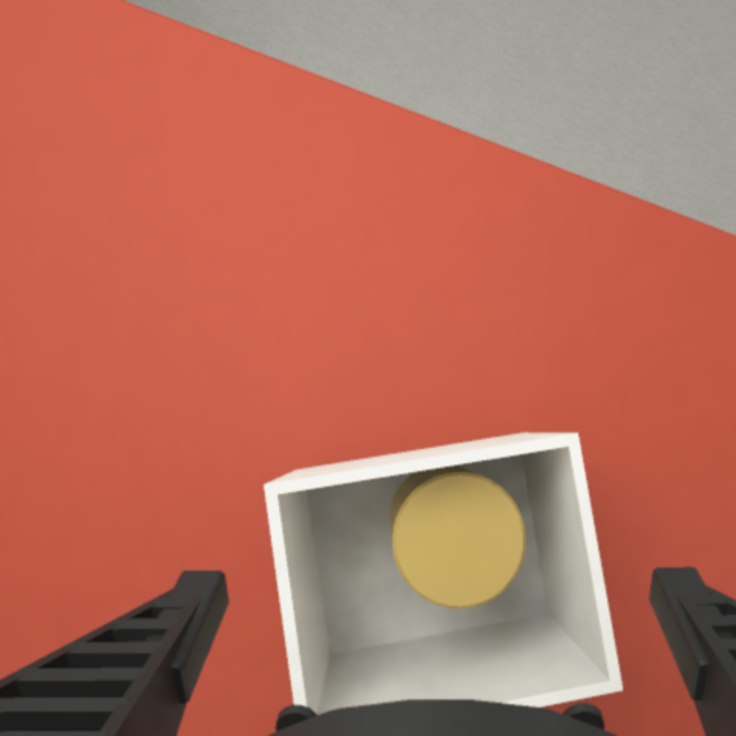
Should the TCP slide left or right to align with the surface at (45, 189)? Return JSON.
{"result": "left"}
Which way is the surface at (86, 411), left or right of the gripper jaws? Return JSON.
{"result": "left"}
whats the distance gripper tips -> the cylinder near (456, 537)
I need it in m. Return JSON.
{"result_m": 0.087}
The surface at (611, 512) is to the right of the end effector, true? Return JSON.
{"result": true}
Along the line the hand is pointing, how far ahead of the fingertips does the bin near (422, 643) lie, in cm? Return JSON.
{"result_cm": 10.1}
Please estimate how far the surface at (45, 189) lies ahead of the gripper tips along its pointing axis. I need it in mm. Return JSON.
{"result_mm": 185}
